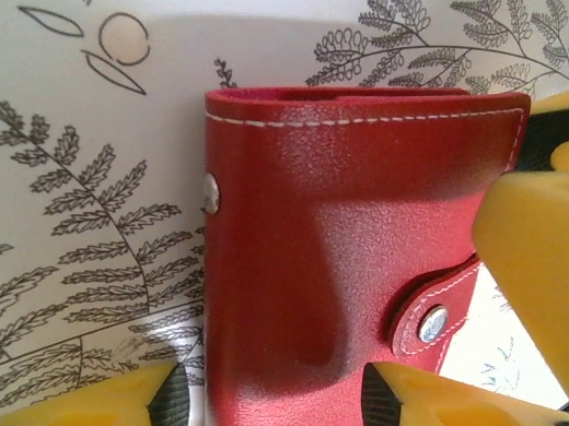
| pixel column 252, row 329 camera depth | 3.1 inches |
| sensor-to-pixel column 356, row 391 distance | 4.1 inches |
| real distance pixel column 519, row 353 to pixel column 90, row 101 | 9.5 inches |
